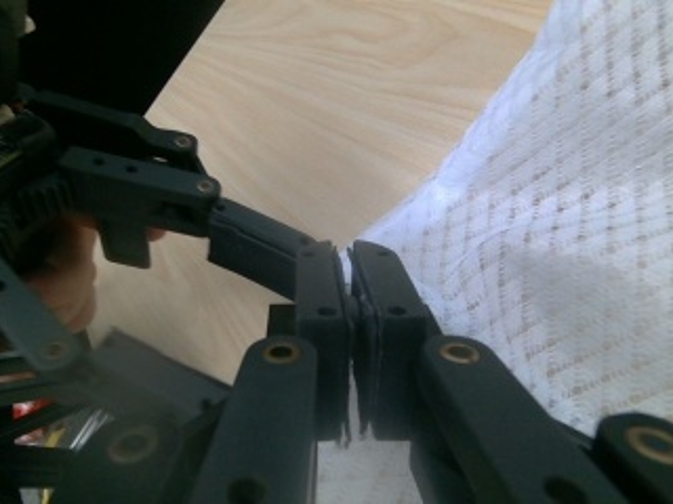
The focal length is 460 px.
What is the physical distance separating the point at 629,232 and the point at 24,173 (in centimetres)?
16.9

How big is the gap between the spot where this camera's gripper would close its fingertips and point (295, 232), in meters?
0.041

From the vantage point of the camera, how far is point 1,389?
0.315 feet

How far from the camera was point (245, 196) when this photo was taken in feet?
0.810

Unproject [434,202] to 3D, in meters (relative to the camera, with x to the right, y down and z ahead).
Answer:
(0.034, -0.017, 0.162)

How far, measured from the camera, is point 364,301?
0.273ft

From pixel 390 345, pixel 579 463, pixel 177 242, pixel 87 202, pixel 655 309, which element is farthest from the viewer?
pixel 177 242

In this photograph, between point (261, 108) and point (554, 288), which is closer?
point (554, 288)

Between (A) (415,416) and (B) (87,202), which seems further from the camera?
(B) (87,202)

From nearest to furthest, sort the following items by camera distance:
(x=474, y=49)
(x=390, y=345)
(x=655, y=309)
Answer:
1. (x=390, y=345)
2. (x=655, y=309)
3. (x=474, y=49)

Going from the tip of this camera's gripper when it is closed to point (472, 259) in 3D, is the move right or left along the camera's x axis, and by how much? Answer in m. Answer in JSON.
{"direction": "right", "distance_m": 0.042}

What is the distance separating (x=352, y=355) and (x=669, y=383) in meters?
0.079

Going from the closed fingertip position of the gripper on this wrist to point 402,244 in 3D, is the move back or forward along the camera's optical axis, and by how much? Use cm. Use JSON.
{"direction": "forward", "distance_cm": 5.1}

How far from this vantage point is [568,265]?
131 millimetres

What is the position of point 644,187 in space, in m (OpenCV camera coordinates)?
(0.082, -0.017, 0.129)

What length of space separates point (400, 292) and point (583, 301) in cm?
6.9

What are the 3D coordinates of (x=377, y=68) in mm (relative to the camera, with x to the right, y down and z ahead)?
(20, -90, 224)

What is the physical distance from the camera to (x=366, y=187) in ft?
0.655

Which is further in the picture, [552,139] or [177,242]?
[177,242]

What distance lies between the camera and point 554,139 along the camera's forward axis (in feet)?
0.457

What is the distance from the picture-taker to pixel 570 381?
0.124m

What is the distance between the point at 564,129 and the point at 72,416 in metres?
1.732

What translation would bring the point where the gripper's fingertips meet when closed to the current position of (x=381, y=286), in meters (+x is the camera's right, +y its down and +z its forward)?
(0.008, 0.000, -0.028)

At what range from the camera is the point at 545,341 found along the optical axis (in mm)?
129

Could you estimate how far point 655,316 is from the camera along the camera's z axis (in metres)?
0.117

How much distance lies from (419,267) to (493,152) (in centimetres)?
4.4

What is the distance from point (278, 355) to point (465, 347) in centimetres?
2.9
